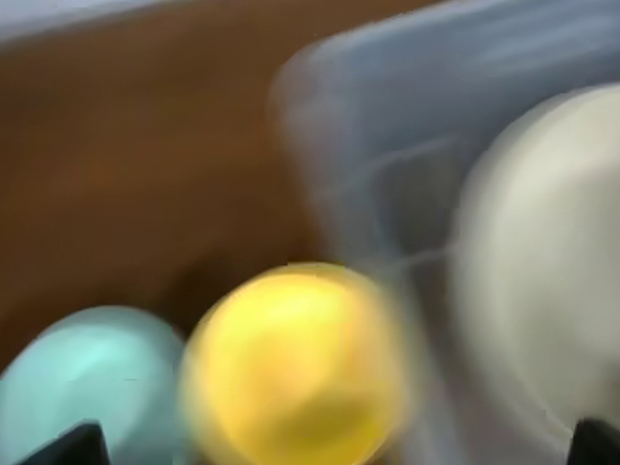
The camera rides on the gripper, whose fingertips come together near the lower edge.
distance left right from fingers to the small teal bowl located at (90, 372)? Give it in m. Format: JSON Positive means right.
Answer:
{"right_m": -0.168}
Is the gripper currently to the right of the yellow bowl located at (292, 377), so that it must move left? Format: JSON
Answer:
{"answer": true}
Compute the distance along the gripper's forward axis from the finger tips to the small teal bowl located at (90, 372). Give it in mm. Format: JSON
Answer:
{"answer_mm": 233}
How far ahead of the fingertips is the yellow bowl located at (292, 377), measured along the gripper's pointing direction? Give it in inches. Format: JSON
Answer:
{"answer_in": 9.0}
